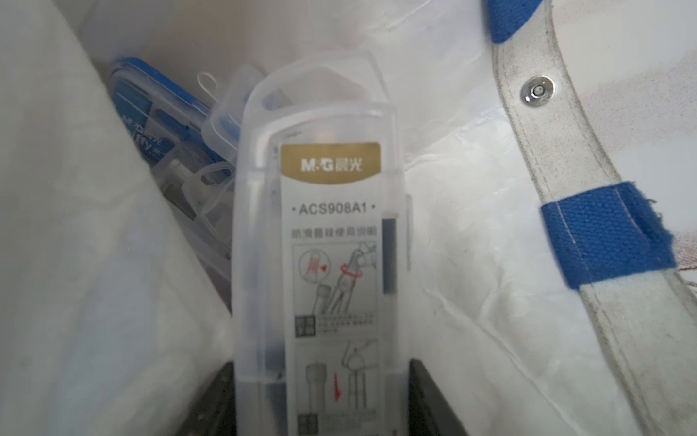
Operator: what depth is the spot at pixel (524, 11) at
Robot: 0.123m.
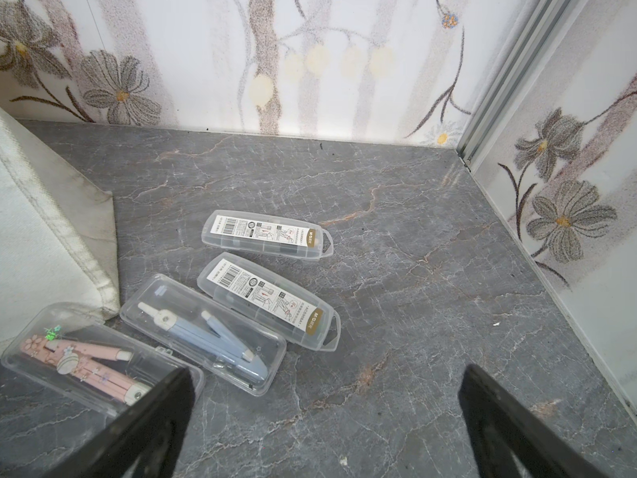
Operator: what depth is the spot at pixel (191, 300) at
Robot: 0.253m.
